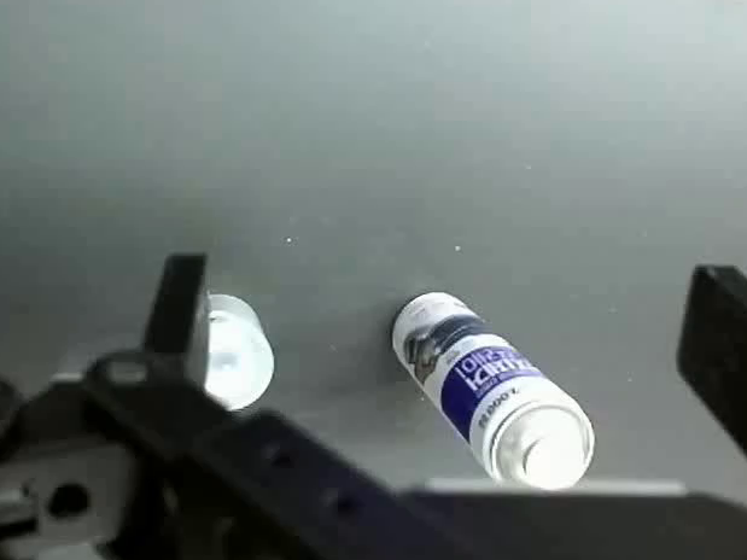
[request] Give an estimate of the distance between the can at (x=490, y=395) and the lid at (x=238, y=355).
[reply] 0.151 metres or so.
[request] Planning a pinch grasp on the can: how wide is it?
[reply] Somewhere near 0.059 metres.
